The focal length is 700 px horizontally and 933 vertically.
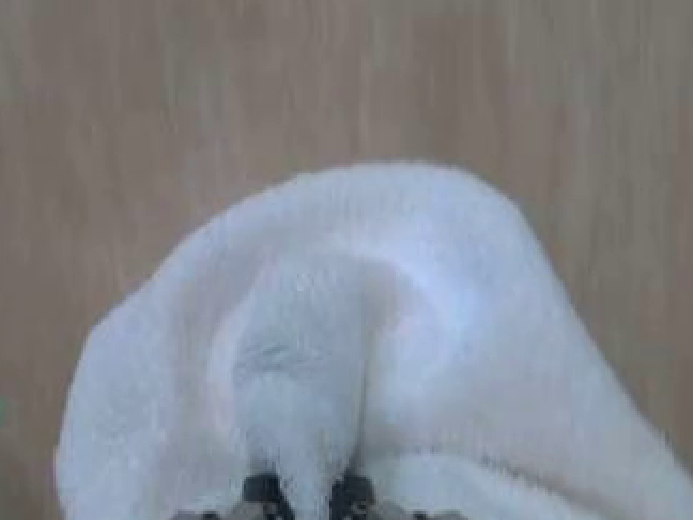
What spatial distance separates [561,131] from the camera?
33.0 cm

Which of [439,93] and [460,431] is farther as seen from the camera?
[439,93]

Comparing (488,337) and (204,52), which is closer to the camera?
(488,337)

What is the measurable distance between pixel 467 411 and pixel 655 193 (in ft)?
0.591

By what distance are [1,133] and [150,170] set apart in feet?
0.195

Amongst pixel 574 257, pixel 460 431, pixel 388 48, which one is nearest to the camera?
pixel 460 431

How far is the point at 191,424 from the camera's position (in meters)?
0.213

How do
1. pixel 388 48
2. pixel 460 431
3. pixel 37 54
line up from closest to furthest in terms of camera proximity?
pixel 460 431
pixel 37 54
pixel 388 48

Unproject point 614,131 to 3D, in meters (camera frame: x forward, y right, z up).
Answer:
(0.337, 0.123, 0.045)

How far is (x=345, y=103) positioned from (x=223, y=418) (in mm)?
127

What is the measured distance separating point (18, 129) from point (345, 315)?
0.479 ft

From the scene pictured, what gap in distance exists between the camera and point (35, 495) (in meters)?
0.299

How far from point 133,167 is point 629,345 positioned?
0.816 ft

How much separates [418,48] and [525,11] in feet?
0.163

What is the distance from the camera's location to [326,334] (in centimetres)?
21.3

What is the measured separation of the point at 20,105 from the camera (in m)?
0.261

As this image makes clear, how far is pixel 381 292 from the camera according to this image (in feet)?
0.754

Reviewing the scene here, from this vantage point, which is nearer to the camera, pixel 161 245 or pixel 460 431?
pixel 460 431

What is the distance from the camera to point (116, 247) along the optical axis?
0.933ft

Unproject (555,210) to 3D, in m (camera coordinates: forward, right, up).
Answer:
(0.338, 0.097, 0.017)

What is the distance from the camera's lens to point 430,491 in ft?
0.677

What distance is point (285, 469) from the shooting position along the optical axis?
0.626 feet

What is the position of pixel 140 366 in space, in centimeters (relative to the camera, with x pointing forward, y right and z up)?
(21.9, -6.7, -2.6)
